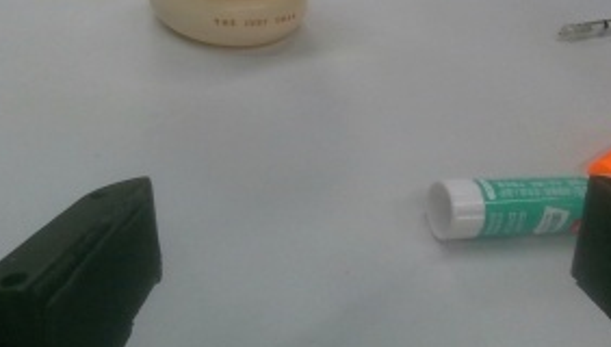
- I'd like to know which is nearer the camera: the spot at (397, 87) or the spot at (235, 330).
- the spot at (235, 330)
- I want to know how far the spot at (475, 139) is from the camera.
- 258 mm
- What's the depth to the spot at (310, 18)?
- 337 mm
- Estimate how far from the lens the spot at (72, 68) is.
- 255 mm
- How far does the camera sit from the spot at (492, 155)?
- 251 mm
